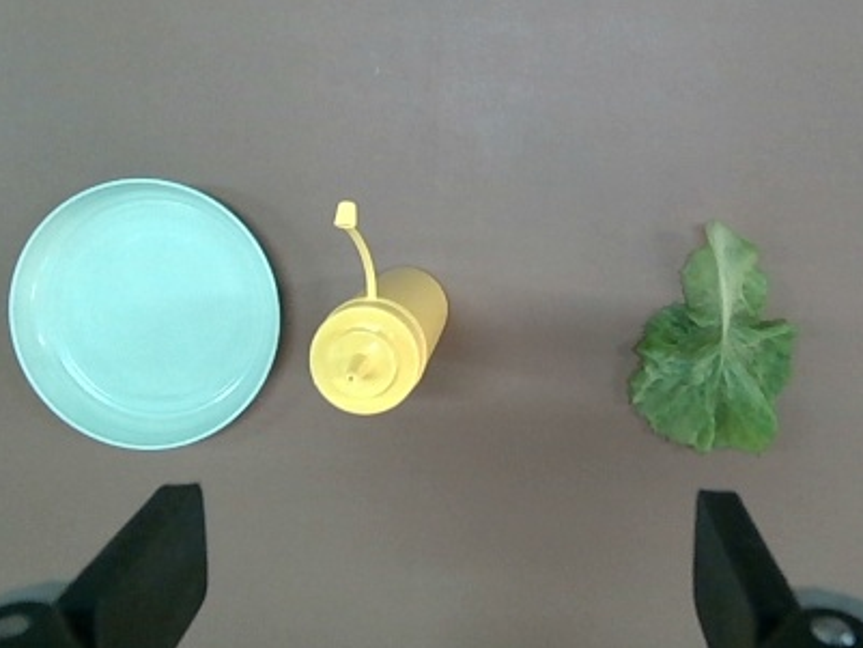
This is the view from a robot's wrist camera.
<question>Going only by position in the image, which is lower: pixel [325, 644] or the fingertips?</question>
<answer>pixel [325, 644]</answer>
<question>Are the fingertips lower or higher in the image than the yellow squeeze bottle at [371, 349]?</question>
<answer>lower</answer>
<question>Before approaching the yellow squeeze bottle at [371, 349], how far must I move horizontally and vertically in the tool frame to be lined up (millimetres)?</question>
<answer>63mm left / 49mm down</answer>
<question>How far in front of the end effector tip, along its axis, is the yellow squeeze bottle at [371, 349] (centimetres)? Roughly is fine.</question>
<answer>~28cm</answer>
